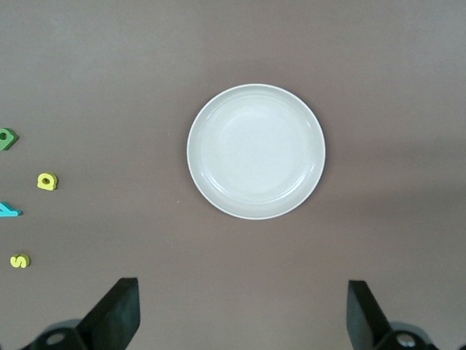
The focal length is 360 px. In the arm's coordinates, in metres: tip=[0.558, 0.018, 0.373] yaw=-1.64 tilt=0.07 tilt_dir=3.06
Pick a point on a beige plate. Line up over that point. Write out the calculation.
Beige plate: pixel (256, 149)
Spot straight below the gripper: (260, 152)
Error right in the picture ~ -0.004 m
Error up in the picture ~ 0.005 m
Picture right, in the arm's axes = (cos(yaw), sin(yaw)) = (cos(-1.64), sin(-1.64)) = (-0.069, -0.998)
Picture up, in the arm's axes = (-sin(yaw), cos(yaw)) = (0.998, -0.069)
Move = error right * picture right + error up * picture up = -0.004 * (-0.069, -0.998) + 0.005 * (0.998, -0.069) = (0.005, 0.004) m
Goal = tip + move = (0.558, 0.018) + (0.005, 0.004) = (0.563, 0.022) m
Length of the move = sqrt(0.005**2 + 0.004**2) = 0.006 m
Already lined up (within 0.02 m)? 0.006 < 0.02, so yes
